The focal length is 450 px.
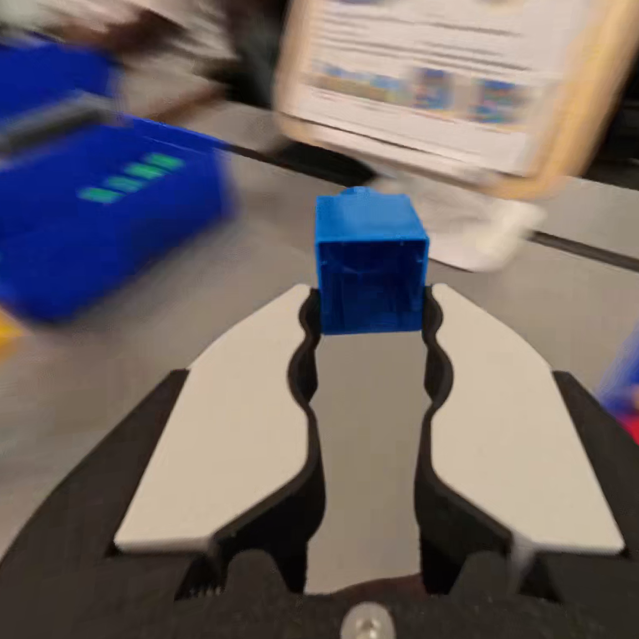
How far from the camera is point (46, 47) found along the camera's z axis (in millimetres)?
975

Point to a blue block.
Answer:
(369, 264)

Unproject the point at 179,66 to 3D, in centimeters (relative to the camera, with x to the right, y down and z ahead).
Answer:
(-37.8, -71.4, 133.1)

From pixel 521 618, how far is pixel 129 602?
47mm

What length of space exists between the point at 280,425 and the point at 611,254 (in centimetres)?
52.9

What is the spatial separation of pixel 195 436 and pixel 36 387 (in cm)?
45.3

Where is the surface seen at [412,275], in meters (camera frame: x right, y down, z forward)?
(0.029, -0.013, 0.131)

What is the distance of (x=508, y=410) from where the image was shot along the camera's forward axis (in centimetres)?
7.9

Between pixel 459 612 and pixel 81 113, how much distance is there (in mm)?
1042

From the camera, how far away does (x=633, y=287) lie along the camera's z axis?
1.409 ft

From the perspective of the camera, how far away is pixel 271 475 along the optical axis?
0.236ft

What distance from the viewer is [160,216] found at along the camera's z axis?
56.4cm

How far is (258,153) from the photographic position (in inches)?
31.43

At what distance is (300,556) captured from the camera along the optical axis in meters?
0.302

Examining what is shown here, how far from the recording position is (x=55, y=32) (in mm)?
1282
